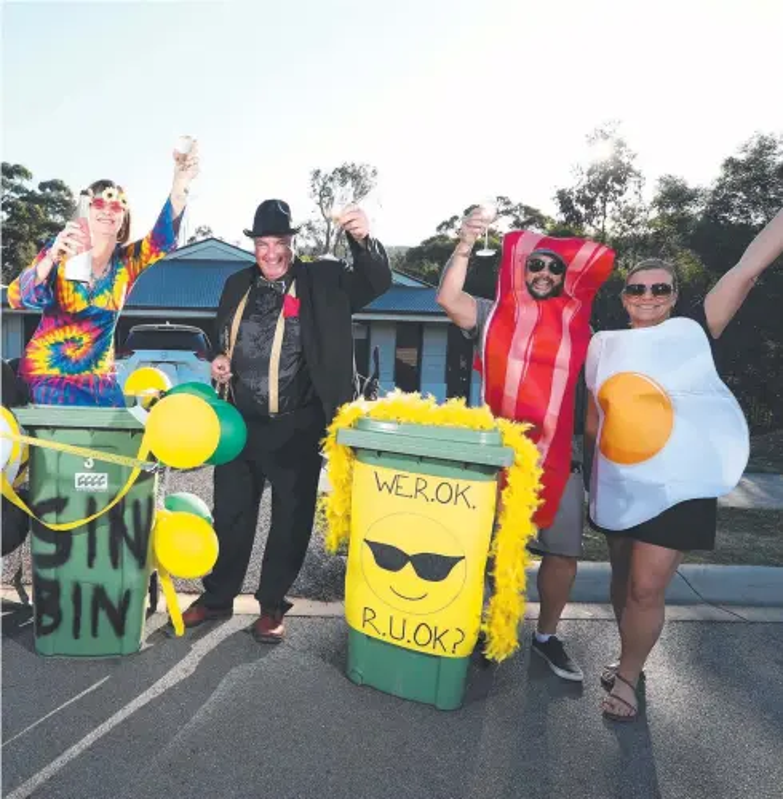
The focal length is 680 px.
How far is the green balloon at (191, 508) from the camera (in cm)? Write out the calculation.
Endpoints: (163, 500), (212, 515)
Physical size ~ 21.9 cm
Apparent size = sqrt((212 - 163)**2 + (515 - 500)**2) = 51 px
Distance = focal length * physical size / apparent size = 680 * 21.9 / 51 = 292.0 cm
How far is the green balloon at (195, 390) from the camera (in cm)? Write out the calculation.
Endpoints: (168, 390), (219, 398)
Physical size ~ 21.3 cm
Apparent size = sqrt((219 - 168)**2 + (398 - 390)**2) = 52 px
Distance = focal length * physical size / apparent size = 680 * 21.3 / 52 = 278.5 cm
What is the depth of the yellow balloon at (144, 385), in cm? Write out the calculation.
Endpoints: (156, 367), (127, 397)
Physical size ~ 20.0 cm
Apparent size = sqrt((156 - 127)**2 + (397 - 367)**2) = 42 px
Distance = focal length * physical size / apparent size = 680 * 20.0 / 42 = 323.8 cm
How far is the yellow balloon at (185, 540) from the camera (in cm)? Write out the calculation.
Endpoints: (184, 512), (184, 579)
Physical size ~ 27.7 cm
Apparent size = 579 - 512 = 67 px
Distance = focal length * physical size / apparent size = 680 * 27.7 / 67 = 281.1 cm
